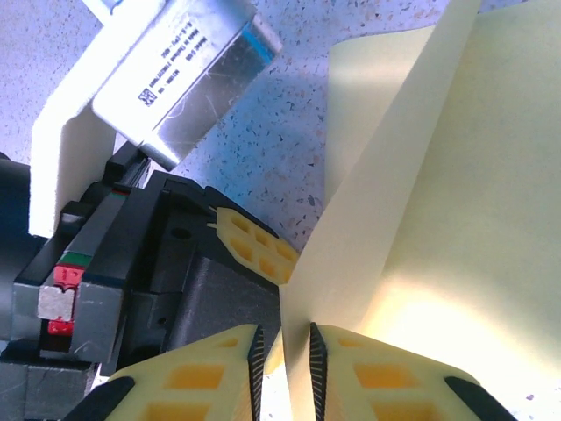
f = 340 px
Give the depth of the surface at (364,265) relative to the camera. [centimetres] Answer in a sentence. From the lens, the surface at (364,265) is about 12.2 cm away.
Can you tell how far the surface at (272,102) is from the camera? [centimetres] Answer in a sentence. The z-distance from the camera to the surface at (272,102) is 16.7 cm.
Estimate depth: the surface at (63,231). [centimetres] Answer in a sentence. From where the picture was taken, the surface at (63,231) is about 9.2 cm away.
what is distance of the surface at (384,315) to the camera
[centimetres] Answer in a sentence. The estimated depth of the surface at (384,315) from the camera is 13.5 cm.
depth of the surface at (450,334)
[centimetres] Answer in a sentence. The surface at (450,334) has a depth from the camera of 12.1 cm.
Guess how far the surface at (334,223) is from the lens. [centimetres] Answer in a sentence. From where the picture was taken, the surface at (334,223) is about 10.9 cm away.
What is the Euclidean distance between the surface at (203,325) and the surface at (334,223)? [centimetres] Answer in a sentence. The vector from the surface at (203,325) to the surface at (334,223) has a length of 5.3 cm.
